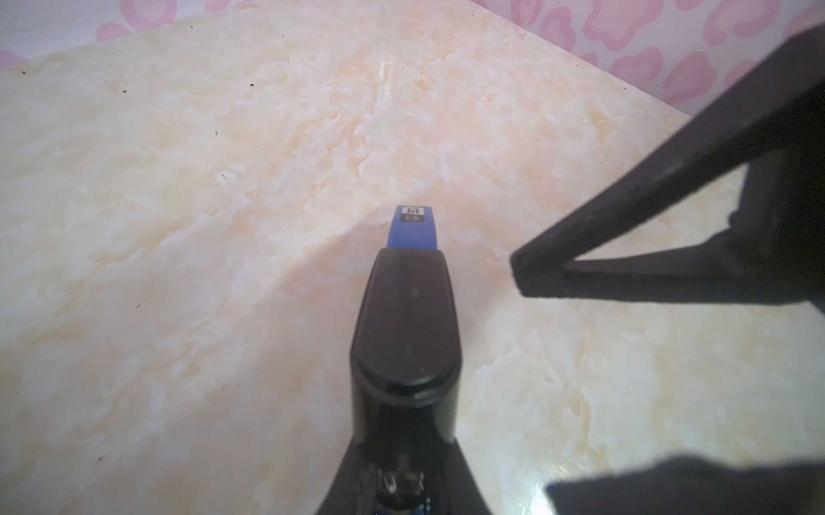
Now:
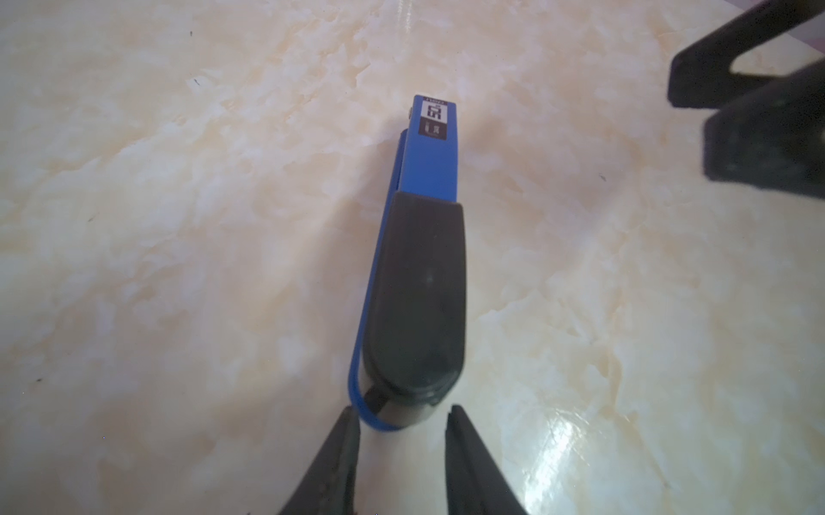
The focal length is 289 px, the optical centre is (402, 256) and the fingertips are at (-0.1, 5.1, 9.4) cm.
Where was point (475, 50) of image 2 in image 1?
[454, 140]
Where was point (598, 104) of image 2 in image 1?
[554, 182]
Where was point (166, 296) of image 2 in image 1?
[210, 372]
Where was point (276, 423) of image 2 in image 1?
[312, 481]
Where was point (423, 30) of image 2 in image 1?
[411, 123]
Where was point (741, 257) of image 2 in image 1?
[674, 306]
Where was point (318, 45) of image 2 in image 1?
[324, 140]
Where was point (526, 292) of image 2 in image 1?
[510, 348]
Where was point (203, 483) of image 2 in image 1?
out of view
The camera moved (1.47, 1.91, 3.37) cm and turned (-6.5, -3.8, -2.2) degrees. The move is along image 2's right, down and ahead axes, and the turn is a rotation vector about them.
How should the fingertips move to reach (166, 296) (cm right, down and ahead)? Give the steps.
Same point in image 1: (210, 372)
Lens distortion: small
Without the rotation = (210, 372) rotated by (6.5, 3.8, 2.2) degrees = (239, 325)
Shift in x = 239 − 166 = 73 px
Pixels from centre = 239 − 402 = -163 px
Depth = (focal length × move right − pixels from centre × move ahead) / shift = (289 × 1.47 − (-163) × 3.37) / 73 = (424.83 − (-549.31)) / 73 = 974.14 / 73 = 13.3 cm
Right of the camera ≈ -10.8 cm
Down from the camera ≈ 1.7 cm
From the fingertips = (right, down, depth) − fingertips = (-10.8, 1.7, 13.3) − (-0.1, 5.1, 9.4) = (-10.7, -3.4, 3.9) cm
Would the fingertips close on that exact spot? no
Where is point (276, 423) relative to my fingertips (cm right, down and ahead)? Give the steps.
Same point in image 1: (312, 481)
Lens distortion: small
Without the rotation = (312, 481) rotated by (6.5, 3.8, 2.2) degrees = (331, 426)
Shift in x = 331 − 276 = 55 px
Pixels from centre = 331 − 402 = -71 px
Depth = (focal length × move right − pixels from centre × move ahead) / shift = (289 × 1.47 − (-71) × 3.37) / 55 = (424.83 − (-239.27)) / 55 = 664.1 / 55 = 12.1 cm
Right of the camera ≈ -5.3 cm
Down from the camera ≈ 6.6 cm
From the fingertips = (right, down, depth) − fingertips = (-5.3, 6.6, 12.1) − (-0.1, 5.1, 9.4) = (-5.2, 1.5, 2.7) cm
Would the fingertips close on that exact spot? no
